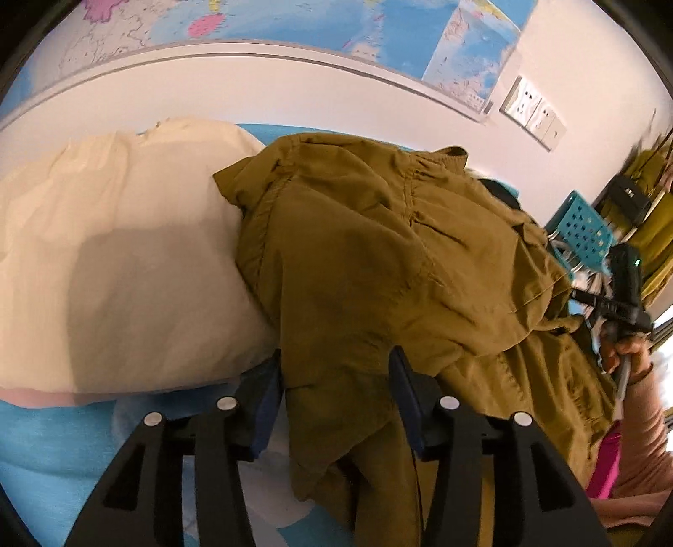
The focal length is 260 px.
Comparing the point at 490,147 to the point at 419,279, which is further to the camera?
the point at 490,147

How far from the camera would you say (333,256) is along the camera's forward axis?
0.423 ft

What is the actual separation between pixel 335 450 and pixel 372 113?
389 millimetres

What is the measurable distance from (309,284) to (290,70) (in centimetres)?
28.0

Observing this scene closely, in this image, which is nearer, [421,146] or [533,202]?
[421,146]

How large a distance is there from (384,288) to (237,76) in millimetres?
294

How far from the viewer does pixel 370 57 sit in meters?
0.241

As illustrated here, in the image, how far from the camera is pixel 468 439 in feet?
0.176

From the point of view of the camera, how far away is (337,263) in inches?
5.04

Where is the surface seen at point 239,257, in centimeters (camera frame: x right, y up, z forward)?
(-6.0, 1.3, 15.6)

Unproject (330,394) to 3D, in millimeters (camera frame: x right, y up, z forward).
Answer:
(-2, -52, 110)

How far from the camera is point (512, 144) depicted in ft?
1.329

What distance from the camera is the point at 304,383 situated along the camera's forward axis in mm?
111

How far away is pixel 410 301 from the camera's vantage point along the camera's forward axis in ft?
0.431

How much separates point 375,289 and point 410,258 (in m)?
0.025

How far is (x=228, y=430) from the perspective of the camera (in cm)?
6.2

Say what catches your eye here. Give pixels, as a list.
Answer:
- cream pillow (118, 261)
- turquoise basket (583, 229)

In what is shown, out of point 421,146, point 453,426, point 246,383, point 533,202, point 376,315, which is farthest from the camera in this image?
point 533,202
